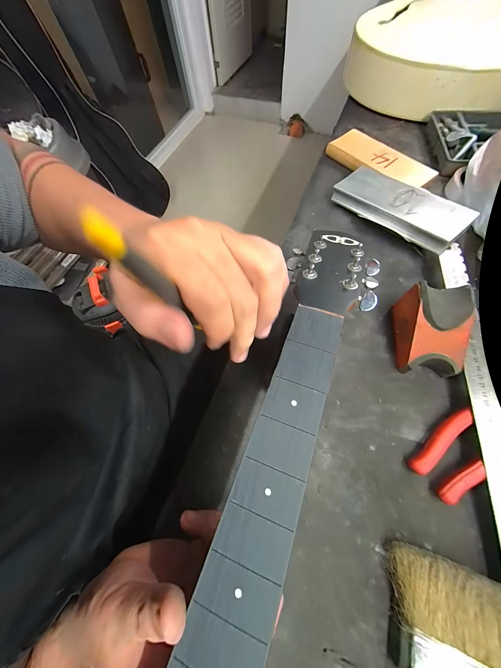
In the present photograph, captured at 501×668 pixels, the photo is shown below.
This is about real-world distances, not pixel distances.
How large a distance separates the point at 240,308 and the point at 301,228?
0.33 m

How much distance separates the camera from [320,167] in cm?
48.5

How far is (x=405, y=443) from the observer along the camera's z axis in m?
0.27

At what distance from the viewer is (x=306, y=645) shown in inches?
8.01

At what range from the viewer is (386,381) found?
29.3 cm

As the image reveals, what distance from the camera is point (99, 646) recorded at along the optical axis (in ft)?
0.48

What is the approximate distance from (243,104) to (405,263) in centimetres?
233.3

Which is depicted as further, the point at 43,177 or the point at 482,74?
the point at 482,74

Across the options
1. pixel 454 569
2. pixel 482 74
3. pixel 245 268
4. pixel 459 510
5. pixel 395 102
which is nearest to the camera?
pixel 245 268

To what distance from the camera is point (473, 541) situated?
0.23 metres

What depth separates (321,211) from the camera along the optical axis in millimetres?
419

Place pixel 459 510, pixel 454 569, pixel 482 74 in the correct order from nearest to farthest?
pixel 454 569 → pixel 459 510 → pixel 482 74

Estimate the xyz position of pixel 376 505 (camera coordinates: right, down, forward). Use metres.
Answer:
(0.133, 0.183, 0.243)

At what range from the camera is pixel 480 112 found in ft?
1.53

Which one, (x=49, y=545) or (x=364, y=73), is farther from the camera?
(x=364, y=73)

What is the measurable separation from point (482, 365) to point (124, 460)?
1.393 feet

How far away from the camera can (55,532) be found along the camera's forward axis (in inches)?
7.03

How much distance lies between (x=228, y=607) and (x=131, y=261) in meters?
0.20

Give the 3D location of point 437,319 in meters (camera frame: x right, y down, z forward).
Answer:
(0.216, -0.016, 0.265)

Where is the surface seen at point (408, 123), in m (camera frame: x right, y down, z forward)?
(0.352, -0.468, 0.514)

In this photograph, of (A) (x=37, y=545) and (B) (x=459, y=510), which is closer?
(A) (x=37, y=545)

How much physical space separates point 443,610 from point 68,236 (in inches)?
20.35

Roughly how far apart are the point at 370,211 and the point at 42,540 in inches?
20.92
